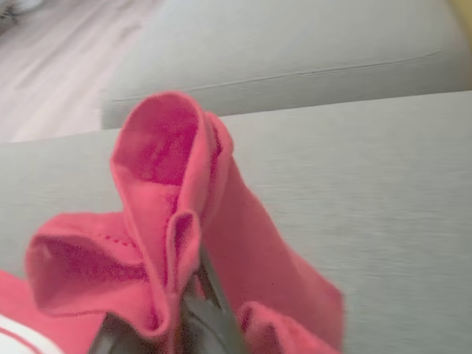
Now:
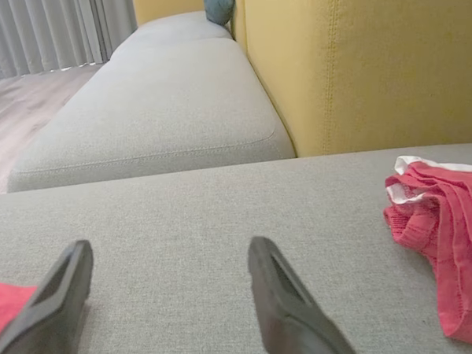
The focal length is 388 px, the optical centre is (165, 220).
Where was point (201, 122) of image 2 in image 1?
[346, 27]
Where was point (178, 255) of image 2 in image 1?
[347, 261]
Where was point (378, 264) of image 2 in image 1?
out of view
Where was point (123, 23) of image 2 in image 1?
out of view
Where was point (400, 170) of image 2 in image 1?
out of view
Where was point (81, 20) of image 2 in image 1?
out of view
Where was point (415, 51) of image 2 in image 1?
out of view
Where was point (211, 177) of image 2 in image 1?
[378, 121]
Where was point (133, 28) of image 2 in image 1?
out of view
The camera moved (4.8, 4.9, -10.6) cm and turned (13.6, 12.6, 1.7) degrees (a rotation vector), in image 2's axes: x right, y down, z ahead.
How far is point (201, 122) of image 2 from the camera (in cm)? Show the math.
In image 1: (346, 27)
Lens distortion: small
With the camera's turn undone = (346, 27) rotated by (-13.6, -12.6, -1.7) degrees = (237, 137)
Shift in x = 237 - 201 = 36 px
Pixels from centre = 237 - 165 = 72 px
Depth = (focal length · move right - pixels from centre · move ahead) / shift = (388 · 4.8 - 72 · (-10.6)) / 36 = (1862.4 - (-763.2)) / 36 = 2625.6 / 36 = 72.9 cm
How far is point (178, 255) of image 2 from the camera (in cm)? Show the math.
In image 1: (347, 261)
Lens distortion: small
With the camera's turn undone = (347, 261) rotated by (-13.6, -12.6, -1.7) degrees = (260, 348)
Shift in y = 348 - 255 = 93 px
Pixels from centre = 348 - 220 = 128 px
Depth = (focal length · move down - pixels from centre · move ahead) / shift = (388 · 4.9 - 128 · (-10.6)) / 93 = (1901.2 - (-1356.8)) / 93 = 3258 / 93 = 35.0 cm
